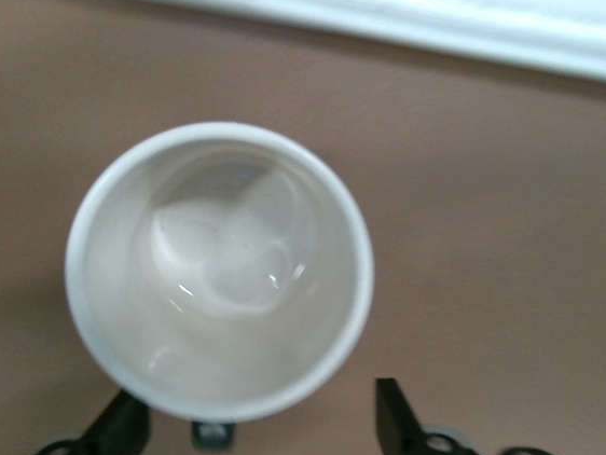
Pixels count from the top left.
> Which of these is closer to the viewer: the mug at pixel (219, 267) or point (210, 417)?
point (210, 417)
> Which is closer to where the photo was taken from, point (483, 447) or point (306, 185)?
point (306, 185)
> Report the depth value at point (222, 442). [cm]
around 19.3 centimeters
> Which has the larger depth value, point (277, 307) or point (265, 381)?
point (277, 307)
> What distance is point (94, 260) from the camera at (cm)?
around 13.3 centimeters
